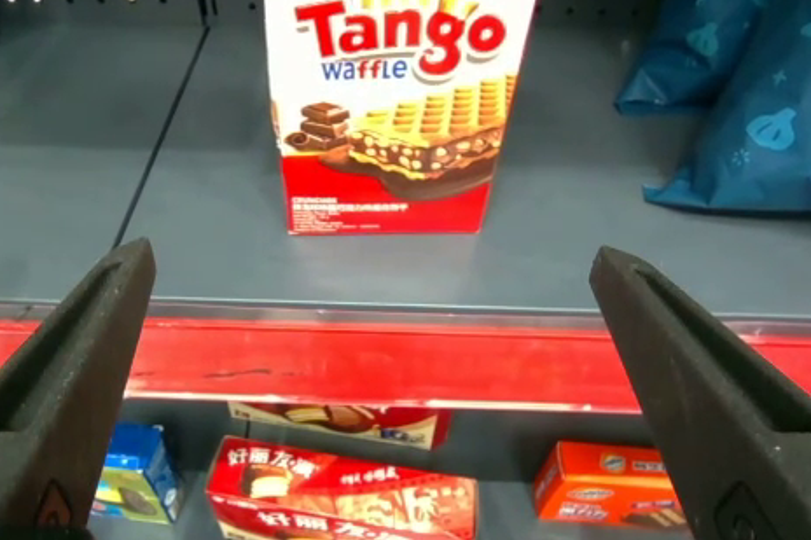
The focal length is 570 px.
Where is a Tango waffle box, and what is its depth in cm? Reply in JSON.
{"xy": [397, 95], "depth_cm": 23.3}
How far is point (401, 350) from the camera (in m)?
0.250
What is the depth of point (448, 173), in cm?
25.9
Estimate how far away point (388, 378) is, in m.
0.255
